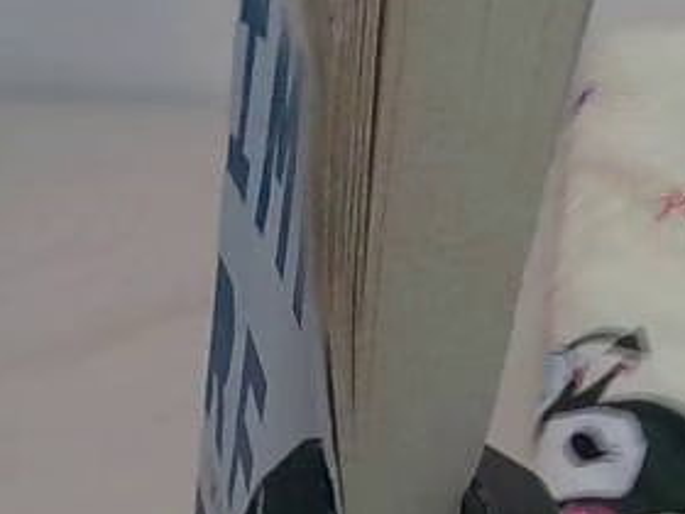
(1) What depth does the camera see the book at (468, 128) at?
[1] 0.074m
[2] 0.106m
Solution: 1
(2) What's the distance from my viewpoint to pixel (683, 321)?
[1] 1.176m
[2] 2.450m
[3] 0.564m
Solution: 3
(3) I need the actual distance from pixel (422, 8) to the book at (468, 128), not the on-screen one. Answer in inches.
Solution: 0.4in
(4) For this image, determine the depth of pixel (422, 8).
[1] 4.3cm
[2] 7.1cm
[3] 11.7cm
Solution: 2
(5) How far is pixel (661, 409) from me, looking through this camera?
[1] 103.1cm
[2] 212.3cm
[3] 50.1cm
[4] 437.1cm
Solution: 3
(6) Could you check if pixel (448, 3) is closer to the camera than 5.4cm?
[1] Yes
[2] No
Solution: 2
